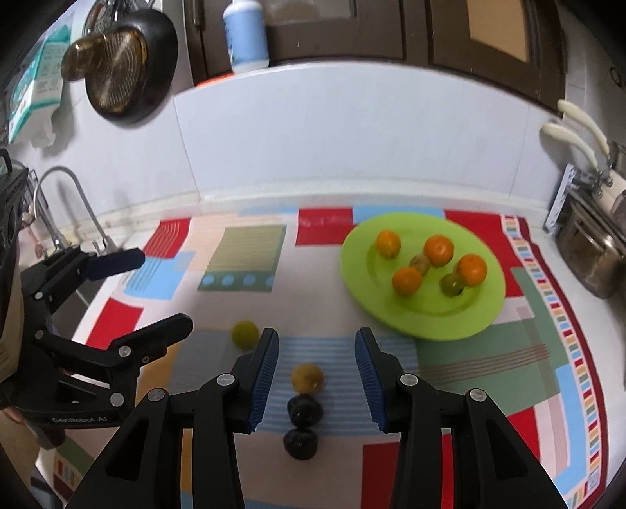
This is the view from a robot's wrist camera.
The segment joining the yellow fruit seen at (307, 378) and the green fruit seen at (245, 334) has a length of 7 cm.
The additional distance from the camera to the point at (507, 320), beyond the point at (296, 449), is 8 cm.
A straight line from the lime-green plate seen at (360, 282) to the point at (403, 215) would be 15 cm long.
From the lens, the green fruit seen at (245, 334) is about 21 cm away.
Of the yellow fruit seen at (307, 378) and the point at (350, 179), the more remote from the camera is the point at (350, 179).
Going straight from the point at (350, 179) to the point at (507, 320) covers 30 cm.
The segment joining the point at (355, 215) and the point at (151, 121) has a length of 38 cm.
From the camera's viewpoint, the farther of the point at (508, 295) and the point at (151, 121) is the point at (151, 121).
